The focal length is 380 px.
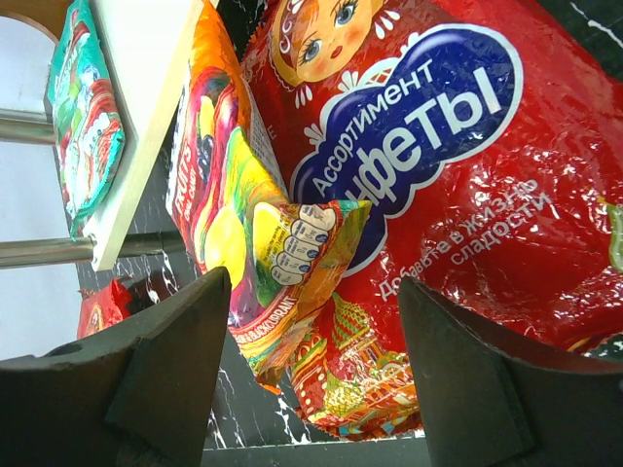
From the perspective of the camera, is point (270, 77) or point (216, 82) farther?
point (270, 77)

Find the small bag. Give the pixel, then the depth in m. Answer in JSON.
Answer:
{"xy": [239, 213], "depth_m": 0.146}

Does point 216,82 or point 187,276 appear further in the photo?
point 187,276

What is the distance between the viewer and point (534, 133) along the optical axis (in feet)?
0.383

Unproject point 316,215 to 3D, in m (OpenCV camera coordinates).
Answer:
(0.000, -0.007, 0.119)

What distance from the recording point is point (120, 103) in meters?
0.295

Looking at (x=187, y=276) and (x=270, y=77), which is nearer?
(x=270, y=77)

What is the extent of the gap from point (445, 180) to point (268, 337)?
0.100m

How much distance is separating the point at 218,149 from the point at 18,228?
29.84 inches

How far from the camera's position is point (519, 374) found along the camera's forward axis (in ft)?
0.202

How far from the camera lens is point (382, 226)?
16.1 cm

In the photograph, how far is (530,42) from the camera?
0.396 feet

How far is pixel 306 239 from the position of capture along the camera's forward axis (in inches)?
4.87

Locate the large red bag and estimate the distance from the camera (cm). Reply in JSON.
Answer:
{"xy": [439, 165], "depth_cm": 13.6}

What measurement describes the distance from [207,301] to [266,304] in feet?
0.122

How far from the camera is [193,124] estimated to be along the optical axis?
0.161 m

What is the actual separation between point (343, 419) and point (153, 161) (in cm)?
22.9

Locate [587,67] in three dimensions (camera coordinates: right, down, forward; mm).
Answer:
(83, -52, 115)

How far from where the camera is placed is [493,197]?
0.411 feet
